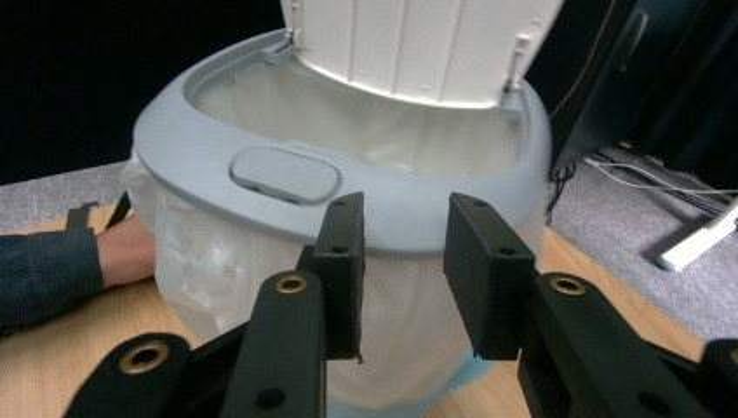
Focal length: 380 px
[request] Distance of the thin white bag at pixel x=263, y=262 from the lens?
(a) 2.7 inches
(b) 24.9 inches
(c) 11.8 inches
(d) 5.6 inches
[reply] (d) 5.6 inches
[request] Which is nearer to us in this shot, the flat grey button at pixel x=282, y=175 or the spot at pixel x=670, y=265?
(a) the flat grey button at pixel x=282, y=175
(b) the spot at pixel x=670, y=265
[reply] (a) the flat grey button at pixel x=282, y=175
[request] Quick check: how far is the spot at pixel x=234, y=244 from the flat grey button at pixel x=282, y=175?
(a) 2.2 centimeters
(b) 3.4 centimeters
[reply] (b) 3.4 centimeters
